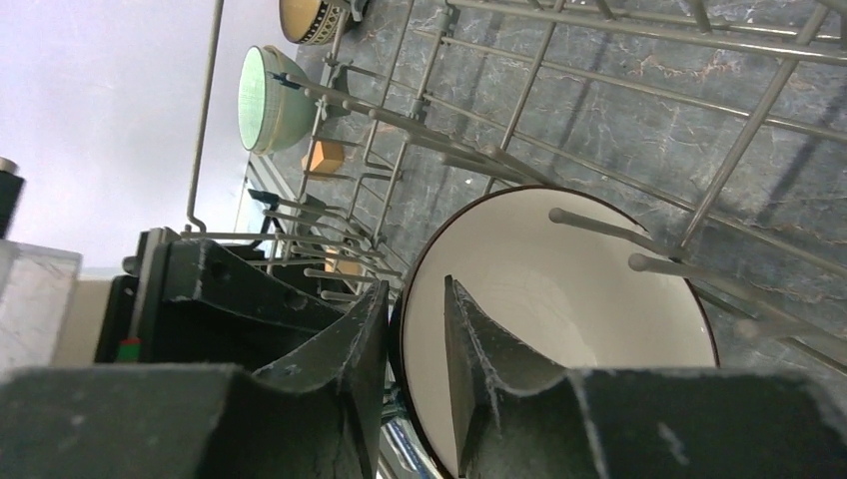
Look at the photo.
> Is the dish rack at [763, 321] positioned less than 4 inches from the arm's fingertips? Answer yes or no.
no
